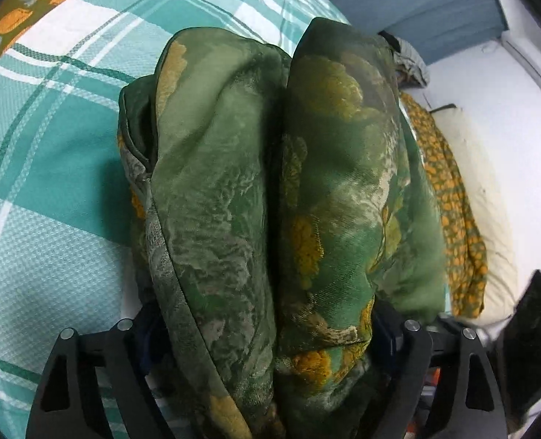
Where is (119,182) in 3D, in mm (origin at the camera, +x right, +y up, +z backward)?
(-69, 17, -86)

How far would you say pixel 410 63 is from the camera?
1510mm

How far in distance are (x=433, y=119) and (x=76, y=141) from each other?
6.766ft

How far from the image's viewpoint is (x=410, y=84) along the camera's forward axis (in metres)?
1.762

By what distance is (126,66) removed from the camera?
3.56 inches

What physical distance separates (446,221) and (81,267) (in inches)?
49.75

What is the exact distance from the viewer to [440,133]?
4.068 feet

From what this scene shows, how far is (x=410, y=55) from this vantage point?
4.824 feet

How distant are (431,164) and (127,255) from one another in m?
1.353

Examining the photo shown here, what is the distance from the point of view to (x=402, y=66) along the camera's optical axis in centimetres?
158.0

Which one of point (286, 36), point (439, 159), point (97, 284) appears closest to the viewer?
point (97, 284)

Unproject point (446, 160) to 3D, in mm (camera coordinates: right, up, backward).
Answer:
(1155, 388, -1111)

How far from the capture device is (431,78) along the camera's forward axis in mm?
1596

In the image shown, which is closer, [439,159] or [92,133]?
[92,133]

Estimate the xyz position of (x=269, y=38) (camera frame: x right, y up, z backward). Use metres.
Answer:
(0.001, 0.224, -0.213)

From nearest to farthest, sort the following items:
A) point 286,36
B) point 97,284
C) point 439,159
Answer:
point 97,284
point 286,36
point 439,159

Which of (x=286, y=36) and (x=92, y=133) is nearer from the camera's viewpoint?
(x=92, y=133)

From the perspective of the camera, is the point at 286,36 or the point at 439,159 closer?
the point at 286,36

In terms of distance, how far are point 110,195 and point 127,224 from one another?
0.051ft

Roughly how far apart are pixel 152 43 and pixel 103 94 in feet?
0.200

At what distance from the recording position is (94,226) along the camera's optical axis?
7.3 cm

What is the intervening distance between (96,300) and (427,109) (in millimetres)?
2480

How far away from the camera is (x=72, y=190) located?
6.7 cm
